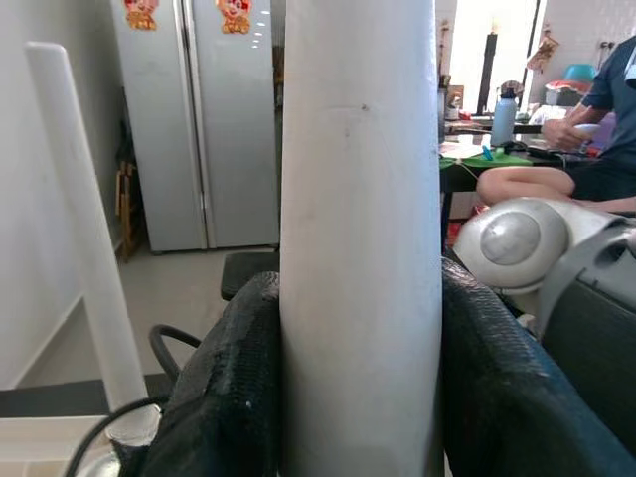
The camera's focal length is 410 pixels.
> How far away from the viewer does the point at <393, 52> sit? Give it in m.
0.067
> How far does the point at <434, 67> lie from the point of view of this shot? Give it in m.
0.074
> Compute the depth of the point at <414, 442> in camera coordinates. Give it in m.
0.068
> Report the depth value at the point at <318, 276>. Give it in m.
0.067
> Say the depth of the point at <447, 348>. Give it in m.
0.070
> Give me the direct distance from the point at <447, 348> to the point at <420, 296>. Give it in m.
0.011
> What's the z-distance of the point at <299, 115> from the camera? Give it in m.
0.070
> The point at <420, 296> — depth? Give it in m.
0.068
